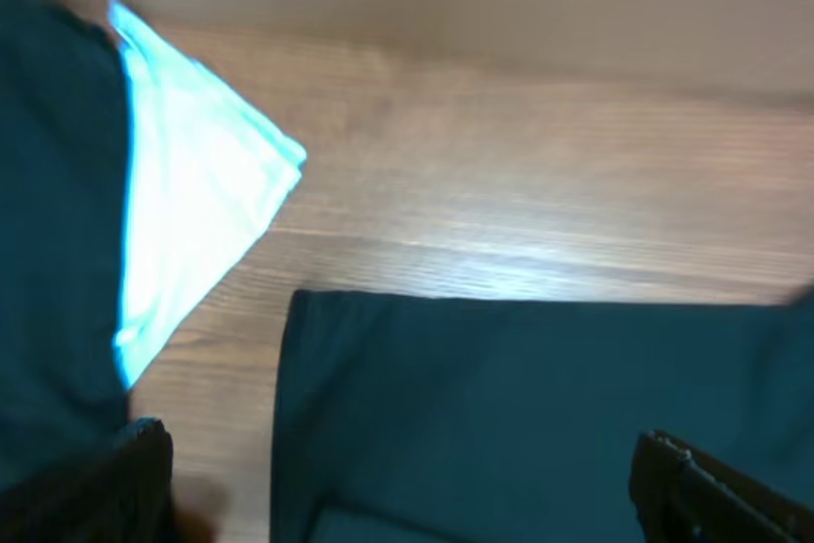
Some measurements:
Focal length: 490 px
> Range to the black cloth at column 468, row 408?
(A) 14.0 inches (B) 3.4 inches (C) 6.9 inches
A
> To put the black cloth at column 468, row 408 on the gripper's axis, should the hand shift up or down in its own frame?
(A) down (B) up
A
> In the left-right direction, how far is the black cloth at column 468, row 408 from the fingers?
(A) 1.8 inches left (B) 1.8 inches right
B
